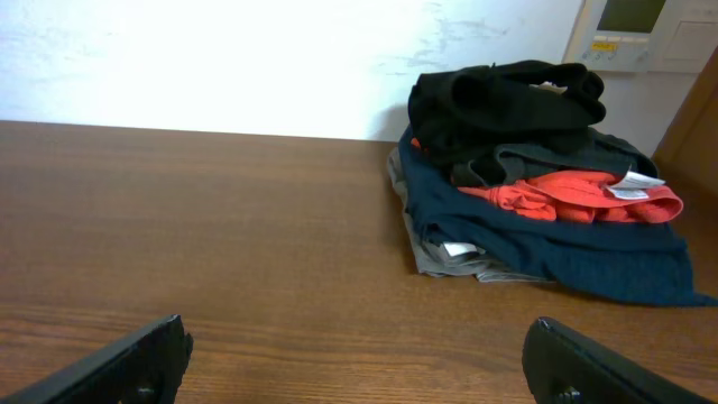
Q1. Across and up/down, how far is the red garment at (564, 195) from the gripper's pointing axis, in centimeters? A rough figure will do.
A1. Right: 20 cm, down: 7 cm.

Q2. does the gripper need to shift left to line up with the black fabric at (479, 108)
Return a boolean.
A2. False

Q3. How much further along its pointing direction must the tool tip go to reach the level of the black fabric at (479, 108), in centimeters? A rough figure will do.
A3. 31 cm.

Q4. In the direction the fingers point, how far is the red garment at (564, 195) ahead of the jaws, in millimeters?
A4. 246 mm.

